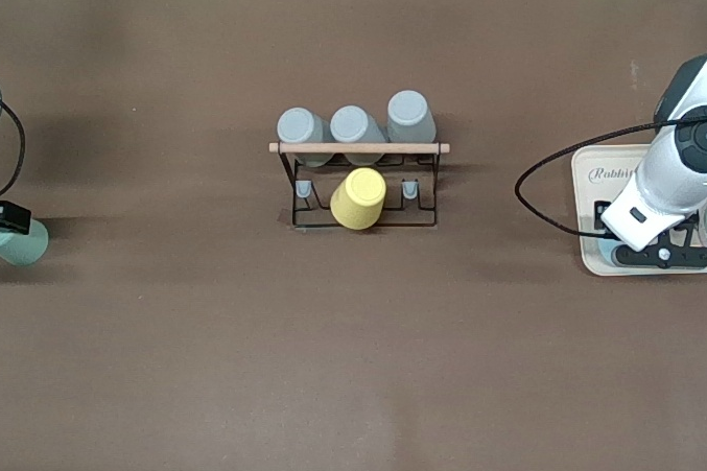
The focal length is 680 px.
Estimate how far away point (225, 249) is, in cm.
109.5
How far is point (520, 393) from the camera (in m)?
1.021
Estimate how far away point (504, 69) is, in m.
1.202
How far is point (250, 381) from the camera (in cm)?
102.9
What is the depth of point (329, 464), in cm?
98.8
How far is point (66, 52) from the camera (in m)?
1.213
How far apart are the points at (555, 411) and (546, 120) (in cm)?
48.0
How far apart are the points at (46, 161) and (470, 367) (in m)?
0.777
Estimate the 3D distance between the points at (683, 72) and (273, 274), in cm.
66.0
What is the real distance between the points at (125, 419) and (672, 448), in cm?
80.3
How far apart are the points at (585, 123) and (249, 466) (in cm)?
77.0
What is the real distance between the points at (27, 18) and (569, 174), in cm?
100.5
